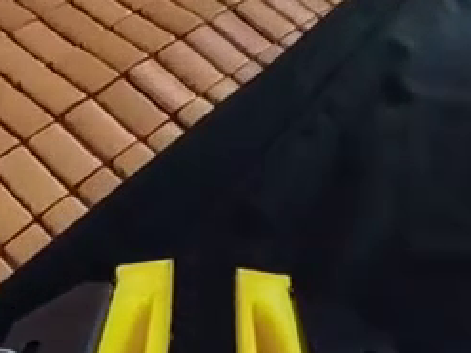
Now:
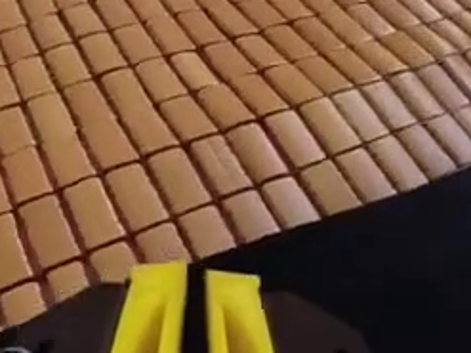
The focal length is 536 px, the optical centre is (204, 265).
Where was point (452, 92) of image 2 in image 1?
[145, 110]
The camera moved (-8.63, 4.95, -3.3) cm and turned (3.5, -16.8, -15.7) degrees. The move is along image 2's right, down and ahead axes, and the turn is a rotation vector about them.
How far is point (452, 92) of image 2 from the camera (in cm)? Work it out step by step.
In image 1: (145, 110)
Lens distortion: too large to triangulate
Depth by eye ≈ 30.7 cm
